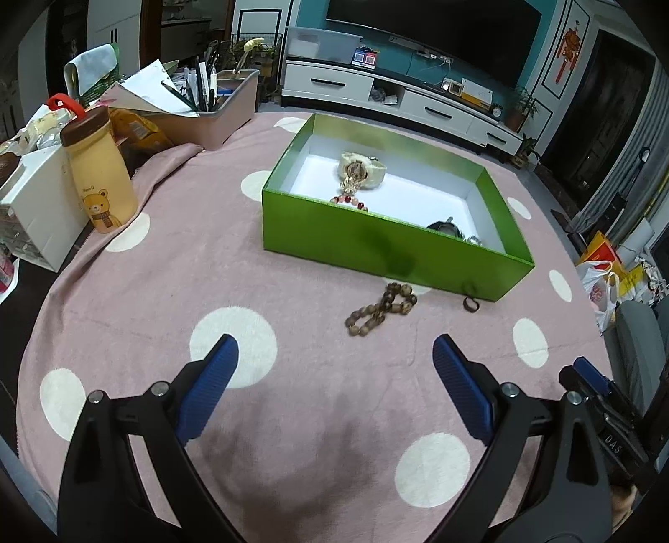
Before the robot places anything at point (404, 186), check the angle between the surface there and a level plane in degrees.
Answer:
2
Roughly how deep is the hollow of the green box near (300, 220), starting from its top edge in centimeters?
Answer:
7.0
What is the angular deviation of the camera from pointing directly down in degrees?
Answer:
37
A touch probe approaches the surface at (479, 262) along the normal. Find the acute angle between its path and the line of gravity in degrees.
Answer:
90
